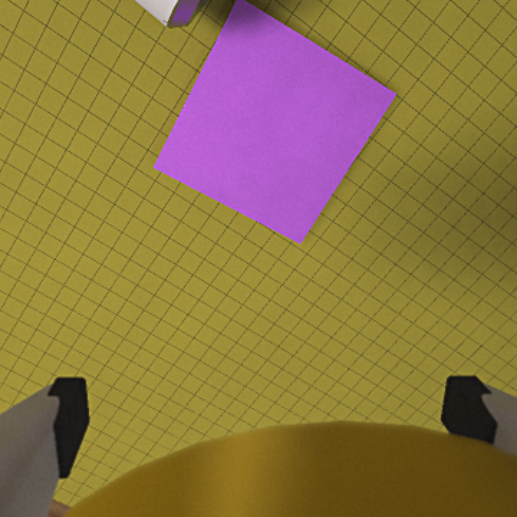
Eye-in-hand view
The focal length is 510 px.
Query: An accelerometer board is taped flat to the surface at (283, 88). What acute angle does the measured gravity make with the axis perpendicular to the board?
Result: About 0 deg.
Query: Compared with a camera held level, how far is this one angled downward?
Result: About 67 deg.
